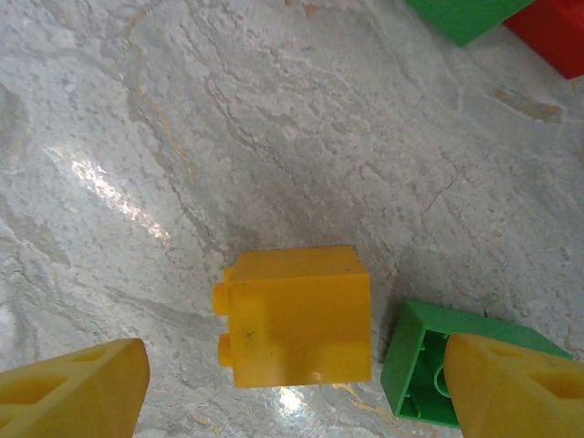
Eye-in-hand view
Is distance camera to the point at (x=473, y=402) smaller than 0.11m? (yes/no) yes
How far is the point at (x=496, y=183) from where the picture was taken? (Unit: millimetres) 121mm
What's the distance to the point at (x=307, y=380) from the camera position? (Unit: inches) 3.9in
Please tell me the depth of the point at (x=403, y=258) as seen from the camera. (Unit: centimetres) 12.5cm
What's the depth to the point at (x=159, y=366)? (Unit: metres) 0.132m
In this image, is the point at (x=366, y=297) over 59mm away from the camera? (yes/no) yes
